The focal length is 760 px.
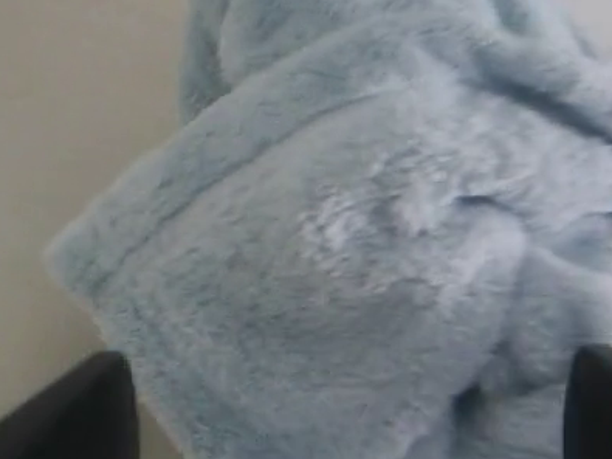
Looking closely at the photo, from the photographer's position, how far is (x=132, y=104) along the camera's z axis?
0.250 meters

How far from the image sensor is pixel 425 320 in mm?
132

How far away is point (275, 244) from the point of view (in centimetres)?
12.7

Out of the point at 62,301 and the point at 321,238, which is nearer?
the point at 321,238

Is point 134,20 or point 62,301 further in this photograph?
point 134,20

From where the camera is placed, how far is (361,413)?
0.136 metres

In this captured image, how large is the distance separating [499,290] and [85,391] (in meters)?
0.073

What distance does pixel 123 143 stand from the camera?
24.1cm

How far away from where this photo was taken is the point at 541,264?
0.138 m

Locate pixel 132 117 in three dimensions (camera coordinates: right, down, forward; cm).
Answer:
(-5.5, -3.6, 24.7)

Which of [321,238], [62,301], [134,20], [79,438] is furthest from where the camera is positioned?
[134,20]

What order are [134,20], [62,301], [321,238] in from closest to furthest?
[321,238]
[62,301]
[134,20]

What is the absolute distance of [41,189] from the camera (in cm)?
22.2

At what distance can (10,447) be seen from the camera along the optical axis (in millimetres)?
86

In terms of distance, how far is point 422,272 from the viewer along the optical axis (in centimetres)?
13.0

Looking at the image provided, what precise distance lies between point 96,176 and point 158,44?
0.061 meters

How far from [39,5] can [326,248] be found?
176 millimetres

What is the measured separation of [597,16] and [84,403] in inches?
13.58

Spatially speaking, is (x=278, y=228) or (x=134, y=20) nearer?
(x=278, y=228)

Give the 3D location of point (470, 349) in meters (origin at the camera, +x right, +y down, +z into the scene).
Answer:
(0.030, 0.022, 0.136)

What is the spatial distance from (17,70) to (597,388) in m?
0.200

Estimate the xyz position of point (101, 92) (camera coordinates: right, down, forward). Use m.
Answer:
(-0.065, -0.044, 0.248)
